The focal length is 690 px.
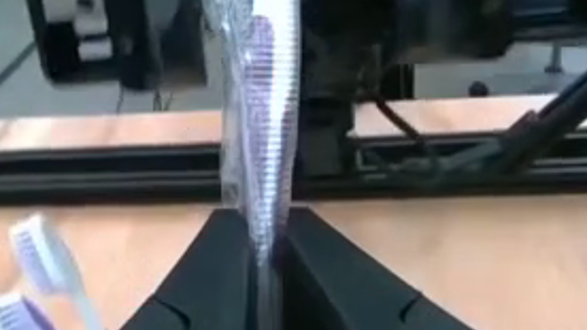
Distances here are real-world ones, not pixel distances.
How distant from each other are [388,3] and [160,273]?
13.04 inches

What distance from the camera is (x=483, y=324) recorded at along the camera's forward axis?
1.480 feet

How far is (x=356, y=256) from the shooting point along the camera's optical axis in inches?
3.48

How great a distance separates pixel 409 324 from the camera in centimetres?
7.2

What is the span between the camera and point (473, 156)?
1.875 feet

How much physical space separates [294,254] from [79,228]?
50.1 centimetres

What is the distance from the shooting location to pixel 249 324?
74mm

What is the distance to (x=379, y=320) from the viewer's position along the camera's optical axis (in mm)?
72

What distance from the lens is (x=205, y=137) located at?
66.0cm

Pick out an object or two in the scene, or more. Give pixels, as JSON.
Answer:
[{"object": "wrapped toothbrush", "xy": [239, 1]}]

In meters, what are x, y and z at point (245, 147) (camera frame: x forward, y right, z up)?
(0.106, -0.008, 0.003)

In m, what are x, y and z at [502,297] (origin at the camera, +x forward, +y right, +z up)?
(0.473, 0.132, -0.084)

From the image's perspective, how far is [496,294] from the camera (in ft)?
1.559

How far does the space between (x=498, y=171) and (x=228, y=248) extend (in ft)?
1.645
